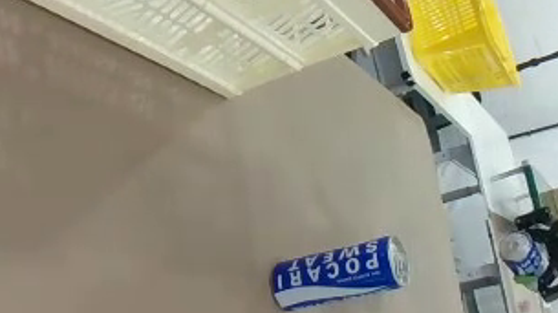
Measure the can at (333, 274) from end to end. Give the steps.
Actual size ≈ 13.6 cm
Opposite edges: (274, 287), (406, 259)
Size in pixels = sqrt((406 - 274)^2 + (287 - 259)^2) = 135 px
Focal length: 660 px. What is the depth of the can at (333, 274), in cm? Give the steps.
Depth = focal length * actual size / size in pixels = 660 * 13.6 / 135 = 66.5 cm
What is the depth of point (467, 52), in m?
1.519
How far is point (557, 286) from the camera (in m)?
0.910
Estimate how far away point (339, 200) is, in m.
0.872
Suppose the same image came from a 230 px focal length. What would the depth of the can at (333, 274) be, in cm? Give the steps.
Depth = focal length * actual size / size in pixels = 230 * 13.6 / 135 = 23.2 cm
